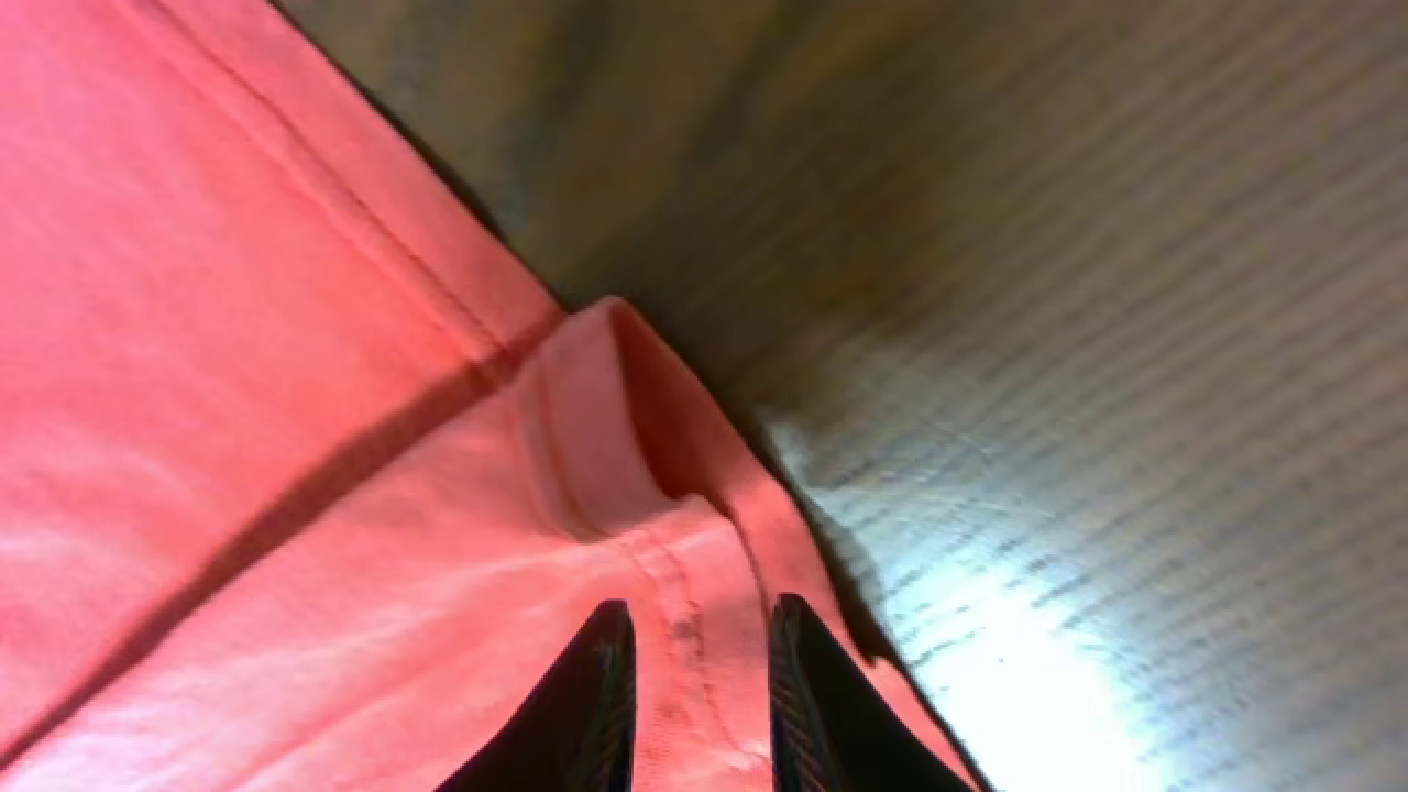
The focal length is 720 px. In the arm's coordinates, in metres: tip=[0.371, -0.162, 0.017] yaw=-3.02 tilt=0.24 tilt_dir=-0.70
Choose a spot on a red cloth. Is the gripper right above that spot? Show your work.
Red cloth: at (348, 465)
Where the gripper would land: (720, 570)
Gap right in the image ≈ -0.069 m
Gap up in the image ≈ 0.011 m
Image right, in the arm's axes = (cos(yaw), sin(yaw)) = (cos(-3.02), sin(-3.02)) = (-0.993, -0.121)
Image up, in the arm's axes = (-sin(yaw), cos(yaw)) = (0.121, -0.993)
Move = gap right × image right + gap up × image up = -0.069 × (-0.993, -0.121) + 0.011 × (0.121, -0.993) = (0.070, -0.003) m
Target = tip + move = (0.371, -0.162) + (0.070, -0.003) = (0.441, -0.165) m
Distance to move = √(0.070² + (-0.003)²) = 0.070 m
Lined up (within 0.02 m)? 0.070 ≥ 0.02, so no
